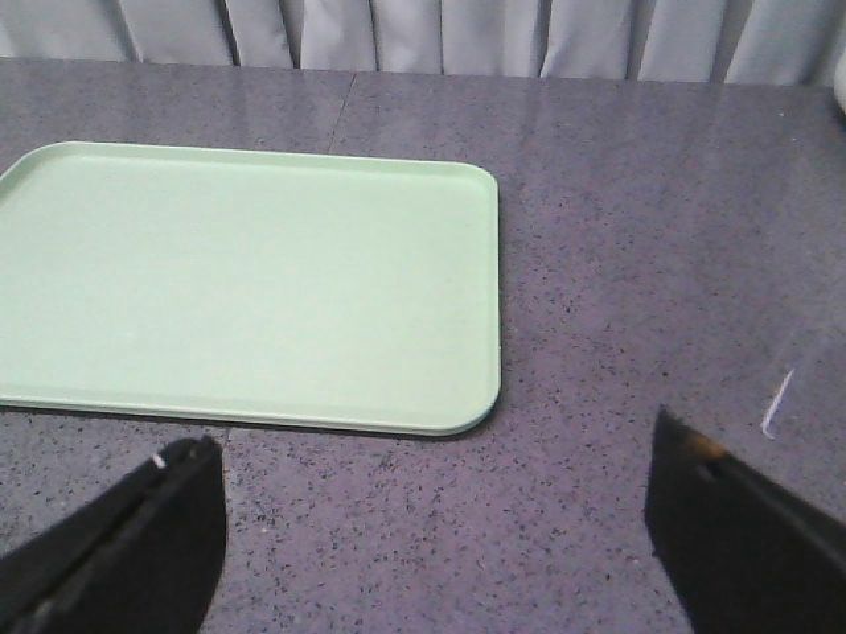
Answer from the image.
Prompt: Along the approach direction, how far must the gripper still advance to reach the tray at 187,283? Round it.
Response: About 0.30 meters.

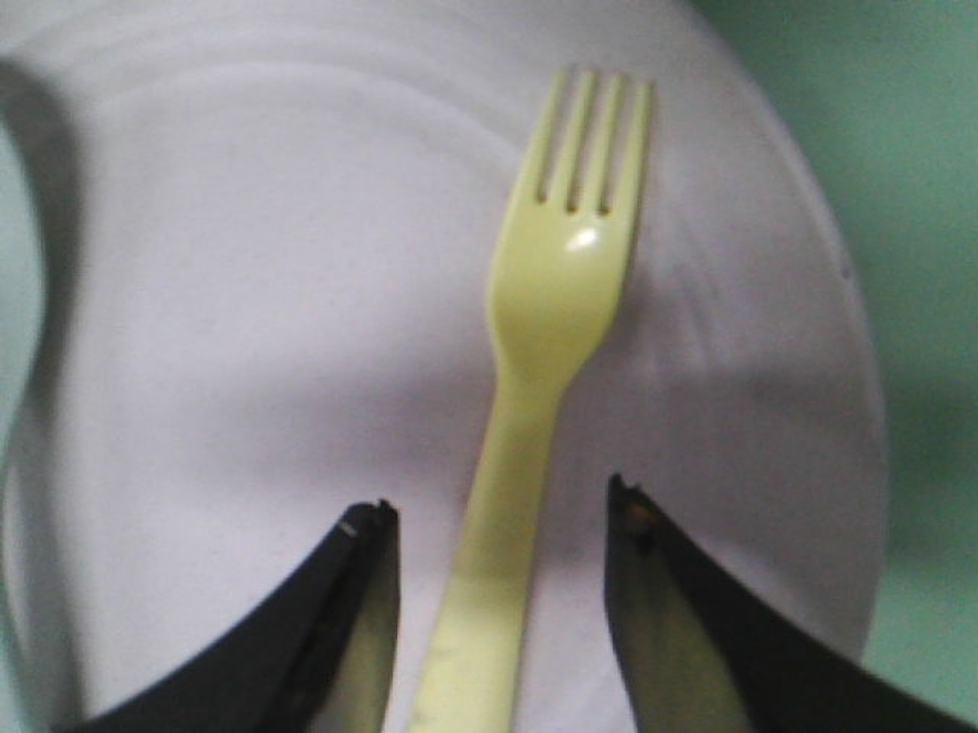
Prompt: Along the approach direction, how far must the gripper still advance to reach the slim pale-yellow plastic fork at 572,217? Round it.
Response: About 0.04 meters.

